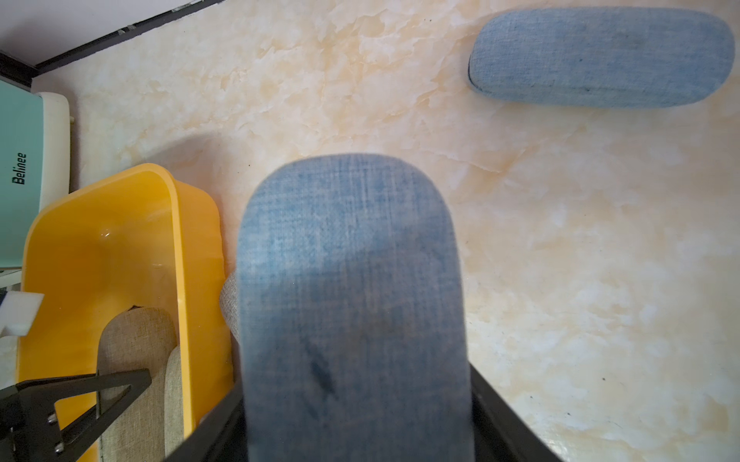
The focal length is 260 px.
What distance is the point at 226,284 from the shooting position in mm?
266

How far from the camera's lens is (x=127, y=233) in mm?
359

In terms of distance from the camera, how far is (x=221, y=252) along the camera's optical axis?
29.7 centimetres

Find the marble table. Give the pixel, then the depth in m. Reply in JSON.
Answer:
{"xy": [560, 240], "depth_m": 0.214}

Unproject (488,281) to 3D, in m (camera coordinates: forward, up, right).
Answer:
(0.225, -0.045, 0.109)

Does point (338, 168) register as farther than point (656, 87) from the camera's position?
No

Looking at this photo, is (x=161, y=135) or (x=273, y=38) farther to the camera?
(x=161, y=135)

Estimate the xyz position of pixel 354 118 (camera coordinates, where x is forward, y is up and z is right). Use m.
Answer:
(0.284, 0.110, -0.009)

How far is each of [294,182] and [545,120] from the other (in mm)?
252

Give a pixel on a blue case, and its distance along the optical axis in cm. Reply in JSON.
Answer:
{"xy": [348, 260], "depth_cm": 6.8}

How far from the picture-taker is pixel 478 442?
71mm

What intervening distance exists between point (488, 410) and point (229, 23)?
1.582ft

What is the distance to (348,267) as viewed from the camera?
68 millimetres

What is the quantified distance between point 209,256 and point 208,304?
4.7 cm

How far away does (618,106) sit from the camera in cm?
19.6

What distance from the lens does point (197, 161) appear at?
0.344 metres

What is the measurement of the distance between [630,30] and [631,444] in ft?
0.898

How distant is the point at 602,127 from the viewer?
216mm

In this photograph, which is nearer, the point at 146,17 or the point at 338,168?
the point at 338,168
